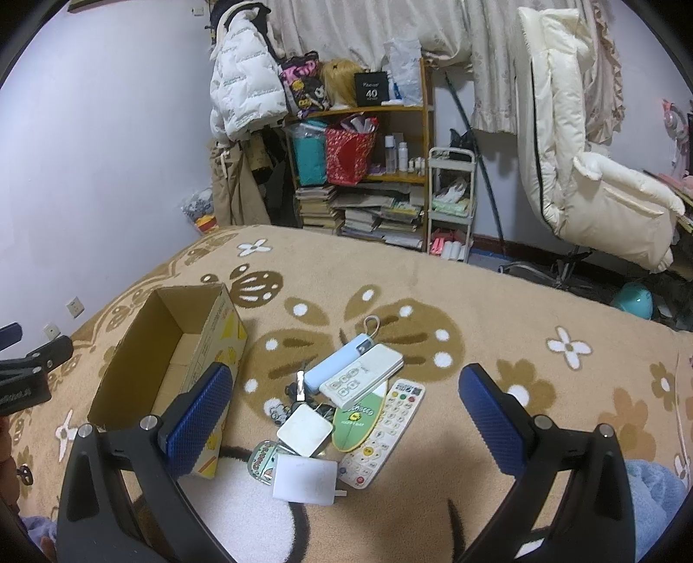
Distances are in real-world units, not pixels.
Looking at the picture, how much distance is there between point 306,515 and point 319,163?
1237mm

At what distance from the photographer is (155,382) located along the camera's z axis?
1.057 feet

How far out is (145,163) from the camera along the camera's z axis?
1023 millimetres

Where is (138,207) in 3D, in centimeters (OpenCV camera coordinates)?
(-110.5, -43.1, 106.9)

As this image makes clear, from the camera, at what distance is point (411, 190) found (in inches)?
45.53

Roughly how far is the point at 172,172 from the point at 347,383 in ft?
4.99

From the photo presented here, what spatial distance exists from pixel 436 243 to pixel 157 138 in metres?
1.60

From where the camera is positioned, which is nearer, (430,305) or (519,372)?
(519,372)

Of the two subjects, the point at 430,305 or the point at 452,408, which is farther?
the point at 430,305

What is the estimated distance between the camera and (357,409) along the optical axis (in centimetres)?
29.2

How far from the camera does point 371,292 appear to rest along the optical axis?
18.54 inches

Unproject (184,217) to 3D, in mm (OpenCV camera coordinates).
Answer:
(-939, -412, 1329)

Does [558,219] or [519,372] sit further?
[558,219]

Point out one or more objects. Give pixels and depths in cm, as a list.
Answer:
- white power strip (362, 376): 32.1 cm
- green oval card (358, 422): 27.5 cm
- floral carpet (498, 312): 40.0 cm
- pale blue power bank (338, 366): 34.0 cm
- white square charger (304, 430): 25.8 cm
- white flat adapter (304, 476): 21.2 cm

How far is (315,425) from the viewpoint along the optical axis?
0.26m

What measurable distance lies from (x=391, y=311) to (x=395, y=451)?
22.5 centimetres

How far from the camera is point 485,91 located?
780 mm

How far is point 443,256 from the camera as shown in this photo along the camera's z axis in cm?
116.7
